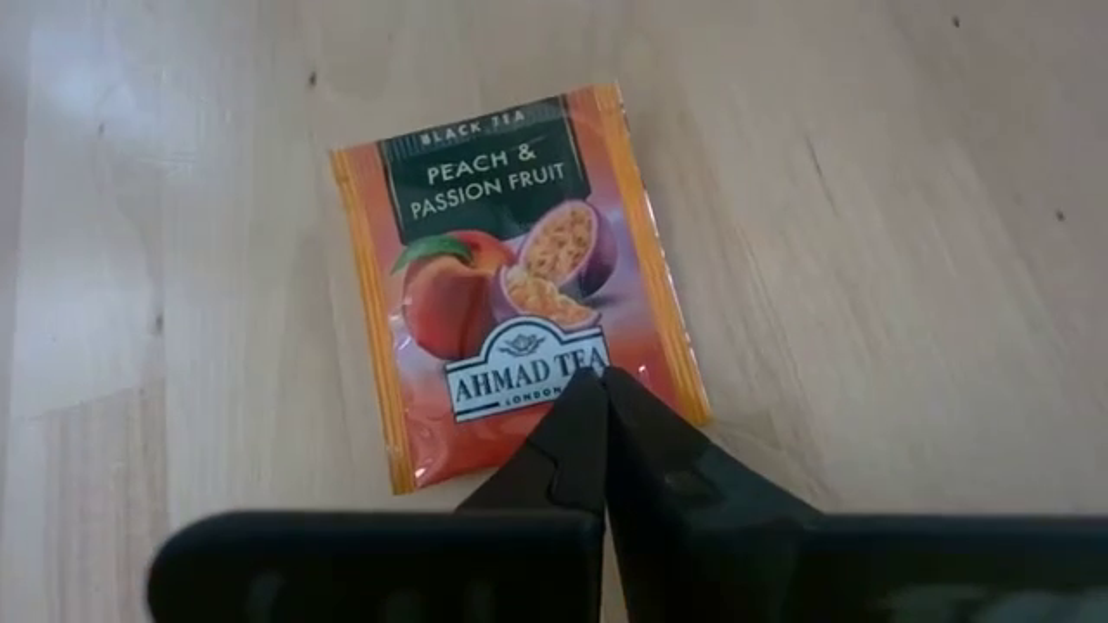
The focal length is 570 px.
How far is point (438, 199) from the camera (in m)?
0.12
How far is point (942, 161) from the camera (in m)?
0.10
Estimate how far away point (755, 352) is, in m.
0.10
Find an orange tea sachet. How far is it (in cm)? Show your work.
Pixel: (516, 291)
Edges: (368, 319), (660, 251)
Apparent span = sqrt((660 - 368)^2 + (319 - 251)^2) = 300 px
True span ≈ 6.0 cm
Depth = focal length * true span / apparent span = 570 * 6.0 / 300 = 11.4 cm
